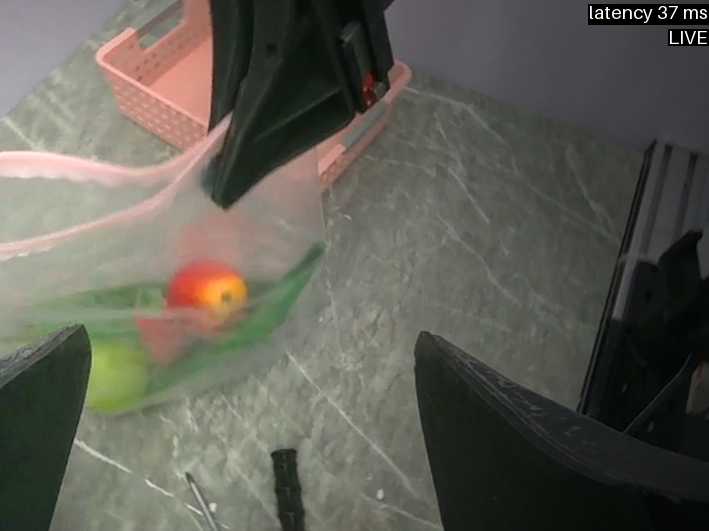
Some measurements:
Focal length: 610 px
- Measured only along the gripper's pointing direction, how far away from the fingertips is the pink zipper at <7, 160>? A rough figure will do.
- Around 13 cm forward.
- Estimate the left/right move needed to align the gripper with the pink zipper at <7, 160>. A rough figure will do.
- About 12 cm left, I think.
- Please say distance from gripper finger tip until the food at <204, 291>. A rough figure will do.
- It's 26 cm.
